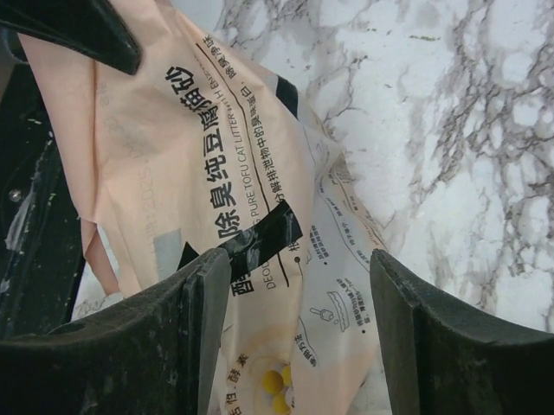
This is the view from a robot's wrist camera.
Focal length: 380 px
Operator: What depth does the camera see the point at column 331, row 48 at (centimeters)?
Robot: 34.5 cm
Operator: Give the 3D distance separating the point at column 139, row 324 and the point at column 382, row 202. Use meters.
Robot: 0.252 m
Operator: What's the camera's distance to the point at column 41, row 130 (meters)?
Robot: 0.377 m
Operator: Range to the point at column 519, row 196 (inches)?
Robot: 11.1 in
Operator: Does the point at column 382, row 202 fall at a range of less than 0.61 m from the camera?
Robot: yes
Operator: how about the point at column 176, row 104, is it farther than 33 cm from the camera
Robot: no
